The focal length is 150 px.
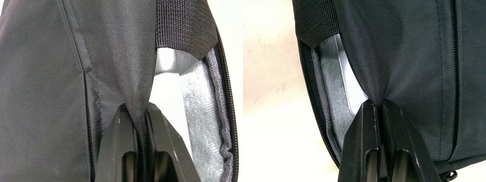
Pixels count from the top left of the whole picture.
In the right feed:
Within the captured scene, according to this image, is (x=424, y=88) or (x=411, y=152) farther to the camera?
(x=424, y=88)

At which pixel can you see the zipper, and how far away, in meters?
(315,113), 0.096 meters

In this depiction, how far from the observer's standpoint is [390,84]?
9.7cm

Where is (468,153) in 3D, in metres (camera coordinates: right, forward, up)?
(0.086, 0.122, -0.052)

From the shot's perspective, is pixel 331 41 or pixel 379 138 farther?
pixel 331 41

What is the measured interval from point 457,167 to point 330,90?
120 mm

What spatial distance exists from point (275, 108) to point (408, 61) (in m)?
0.103

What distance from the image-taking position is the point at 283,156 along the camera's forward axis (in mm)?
109

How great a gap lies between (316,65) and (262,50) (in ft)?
0.163

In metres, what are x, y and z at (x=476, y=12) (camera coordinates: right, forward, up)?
(0.083, 0.108, 0.058)

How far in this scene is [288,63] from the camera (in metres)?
0.114

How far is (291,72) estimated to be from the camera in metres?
0.114

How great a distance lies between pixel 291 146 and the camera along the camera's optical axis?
11.1cm

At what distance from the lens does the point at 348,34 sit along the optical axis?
0.086 meters

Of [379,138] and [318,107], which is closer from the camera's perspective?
[379,138]

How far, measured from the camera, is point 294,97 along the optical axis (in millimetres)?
114

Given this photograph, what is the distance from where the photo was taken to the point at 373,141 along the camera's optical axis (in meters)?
0.061
